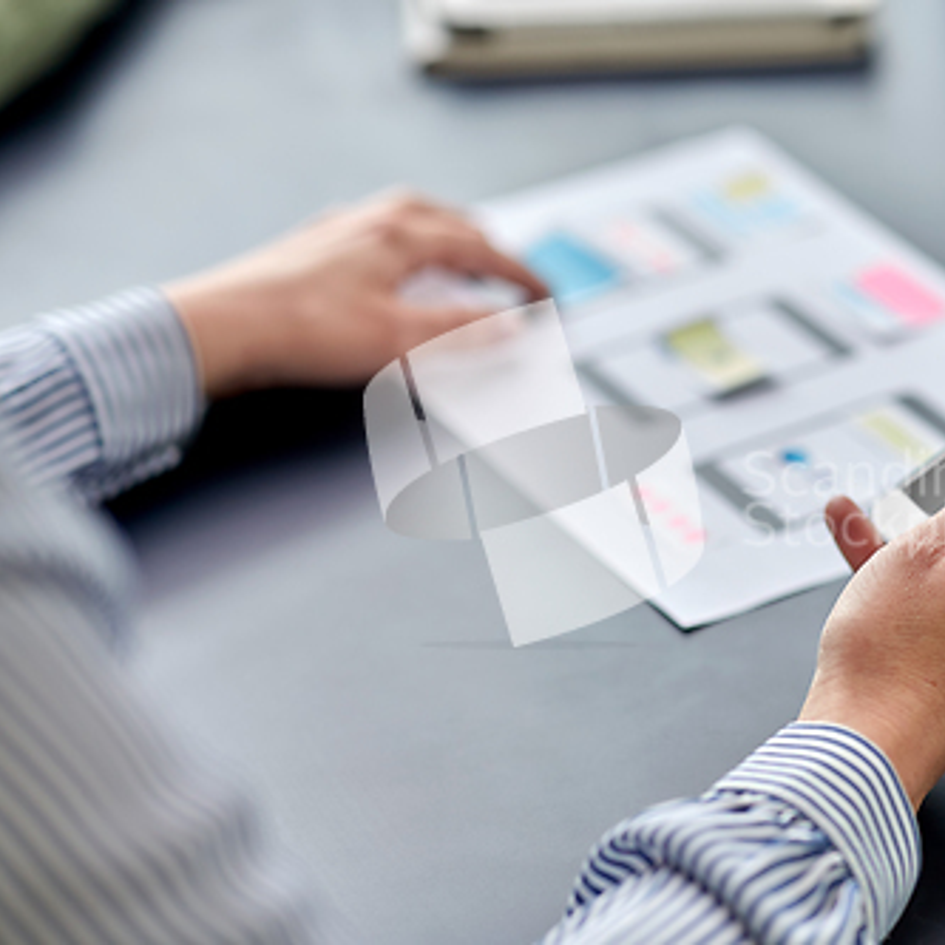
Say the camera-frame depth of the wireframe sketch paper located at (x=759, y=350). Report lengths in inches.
Around 36.5 inches.
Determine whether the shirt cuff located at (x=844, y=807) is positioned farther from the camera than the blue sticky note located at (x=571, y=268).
No
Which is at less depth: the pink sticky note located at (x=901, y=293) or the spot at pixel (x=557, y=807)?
That would be the spot at pixel (x=557, y=807).
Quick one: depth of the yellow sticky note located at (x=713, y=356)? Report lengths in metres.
0.925 metres or so.
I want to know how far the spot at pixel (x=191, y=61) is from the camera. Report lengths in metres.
Maybe 1.166 metres.
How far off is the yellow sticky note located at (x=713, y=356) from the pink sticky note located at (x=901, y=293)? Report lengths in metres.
Best guess: 0.096 metres.
